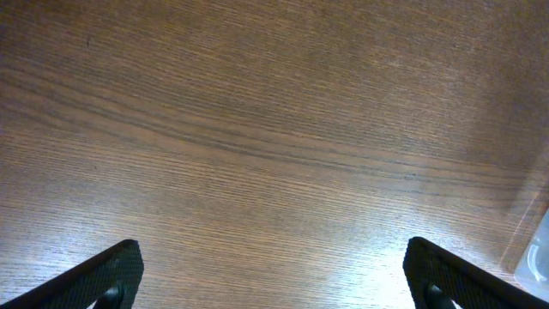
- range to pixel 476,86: 7.9 inches
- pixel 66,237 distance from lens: 7.7 inches
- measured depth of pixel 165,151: 7.5 inches
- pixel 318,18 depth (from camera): 7.1 inches
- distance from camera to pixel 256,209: 8.1 inches
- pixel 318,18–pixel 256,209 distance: 5.4 inches
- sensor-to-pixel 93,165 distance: 7.4 inches
